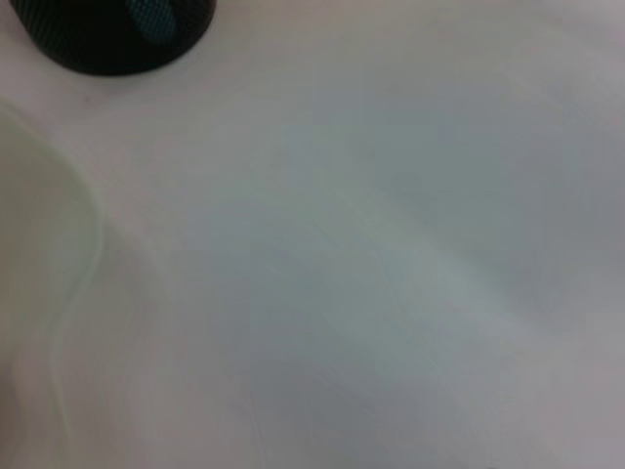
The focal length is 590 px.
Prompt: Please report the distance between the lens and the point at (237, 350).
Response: Around 209 mm.

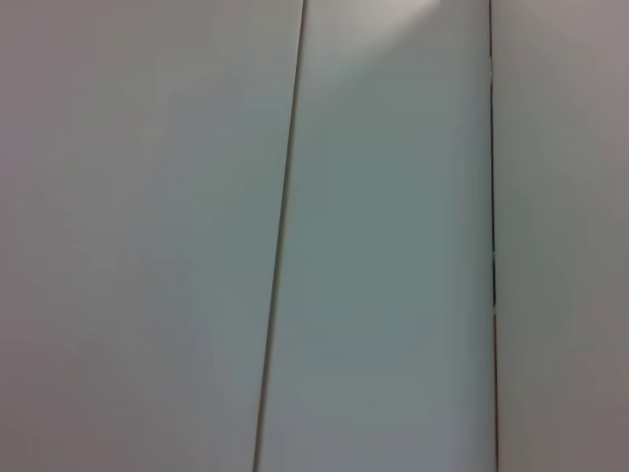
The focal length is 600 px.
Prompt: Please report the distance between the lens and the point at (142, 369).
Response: Around 426 mm.

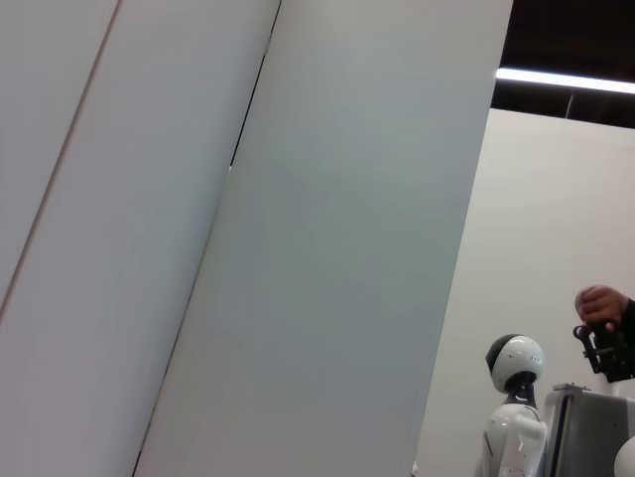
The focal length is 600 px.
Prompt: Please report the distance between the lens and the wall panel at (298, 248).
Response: Around 954 mm.

